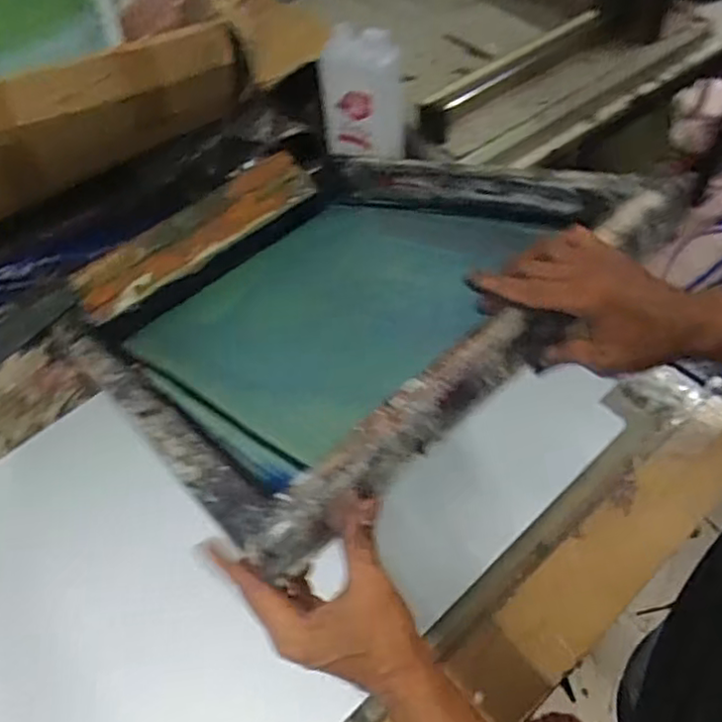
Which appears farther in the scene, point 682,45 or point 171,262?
point 682,45

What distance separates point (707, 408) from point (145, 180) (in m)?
0.868

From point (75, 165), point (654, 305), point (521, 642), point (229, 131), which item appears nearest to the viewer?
point (654, 305)

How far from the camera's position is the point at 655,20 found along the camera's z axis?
118.1 cm

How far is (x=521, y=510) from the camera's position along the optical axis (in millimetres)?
695

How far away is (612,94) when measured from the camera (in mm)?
1115

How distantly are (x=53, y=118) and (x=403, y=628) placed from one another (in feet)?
2.153

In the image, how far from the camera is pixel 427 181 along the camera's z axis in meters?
0.756

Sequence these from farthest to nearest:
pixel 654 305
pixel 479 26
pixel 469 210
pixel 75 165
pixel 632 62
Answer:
pixel 479 26 > pixel 632 62 > pixel 75 165 > pixel 469 210 > pixel 654 305

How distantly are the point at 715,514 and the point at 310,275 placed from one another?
19.40 inches

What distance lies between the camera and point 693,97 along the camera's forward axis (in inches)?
65.76

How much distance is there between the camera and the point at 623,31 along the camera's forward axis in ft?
3.769

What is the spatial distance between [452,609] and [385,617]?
249 millimetres

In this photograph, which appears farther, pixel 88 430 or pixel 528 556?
pixel 88 430

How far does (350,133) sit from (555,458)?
52.4 centimetres

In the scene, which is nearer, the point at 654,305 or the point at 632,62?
the point at 654,305

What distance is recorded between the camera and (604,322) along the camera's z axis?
452 mm

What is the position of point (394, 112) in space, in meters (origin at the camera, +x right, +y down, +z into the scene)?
(0.046, -0.337, 0.883)

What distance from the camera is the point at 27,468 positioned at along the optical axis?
75.8 centimetres

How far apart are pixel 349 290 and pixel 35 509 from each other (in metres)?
0.449

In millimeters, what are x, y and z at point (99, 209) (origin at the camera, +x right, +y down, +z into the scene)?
(-425, -246, 1059)

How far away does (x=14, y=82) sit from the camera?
0.670m

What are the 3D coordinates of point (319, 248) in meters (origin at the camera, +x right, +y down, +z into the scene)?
(-0.051, -0.139, 0.802)
